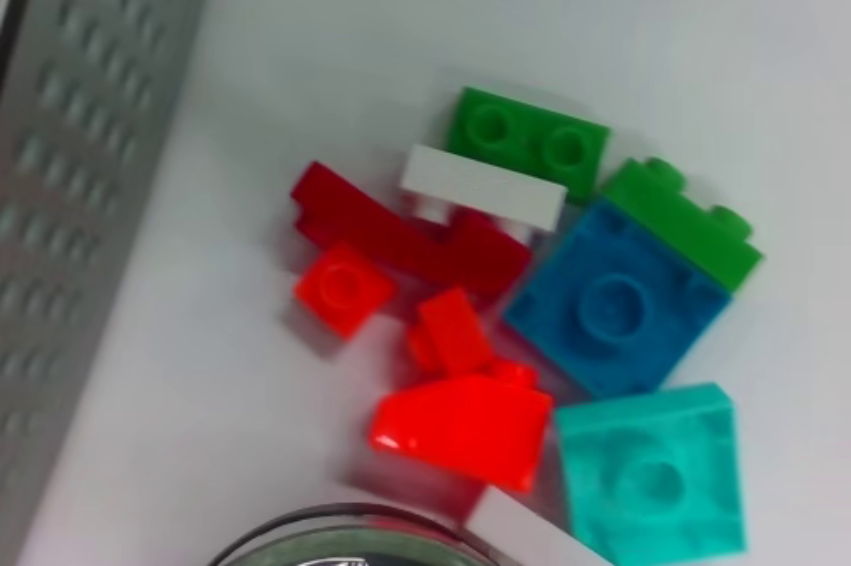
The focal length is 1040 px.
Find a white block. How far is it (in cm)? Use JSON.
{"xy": [436, 174], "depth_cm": 20.9}
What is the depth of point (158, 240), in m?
0.226
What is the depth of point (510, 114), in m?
0.216
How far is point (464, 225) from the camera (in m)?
0.207
